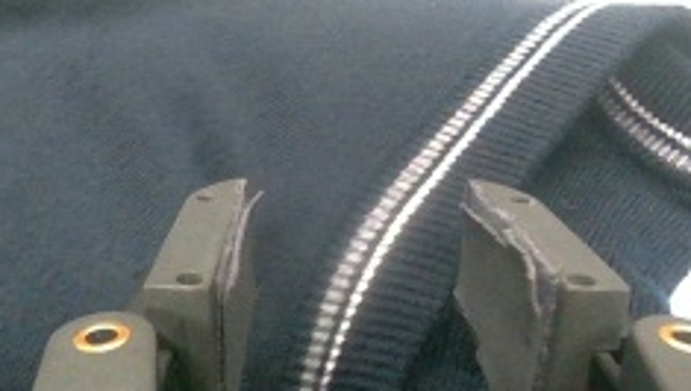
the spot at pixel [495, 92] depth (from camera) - 14.9 centimetres
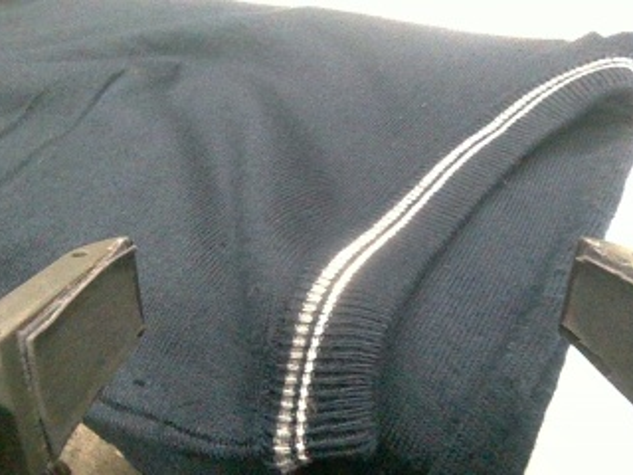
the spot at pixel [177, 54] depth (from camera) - 25.4 centimetres
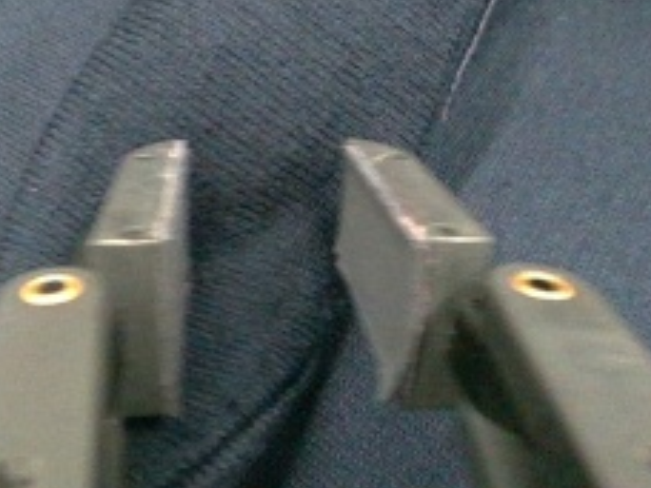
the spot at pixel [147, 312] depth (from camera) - 7.8 centimetres
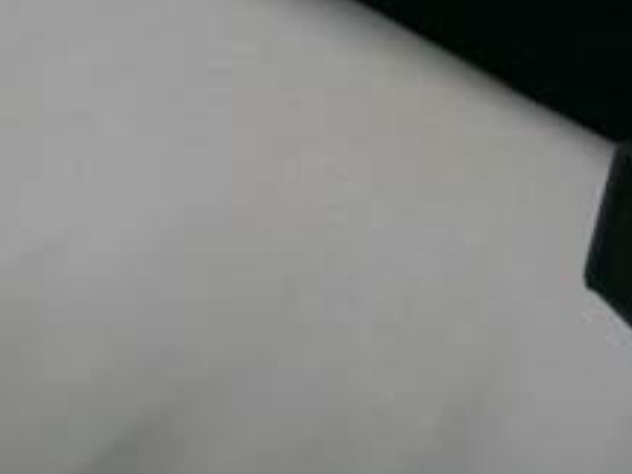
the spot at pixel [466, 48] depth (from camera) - 22.5 centimetres
